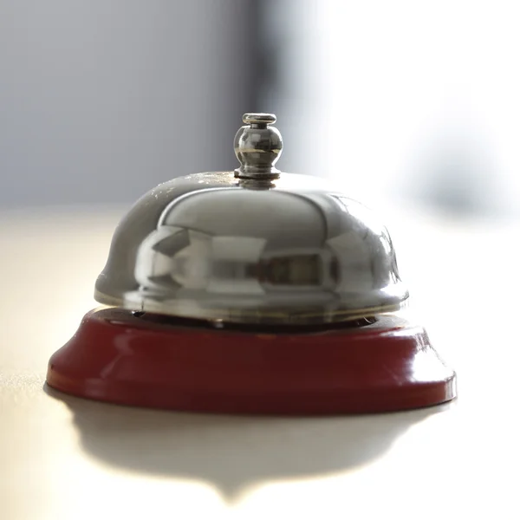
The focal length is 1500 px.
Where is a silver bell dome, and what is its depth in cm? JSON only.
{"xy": [253, 246], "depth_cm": 30.7}
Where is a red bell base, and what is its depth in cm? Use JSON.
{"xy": [251, 367], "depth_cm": 30.1}
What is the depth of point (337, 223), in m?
0.319
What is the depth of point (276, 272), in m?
0.305
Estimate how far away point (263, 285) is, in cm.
30.4
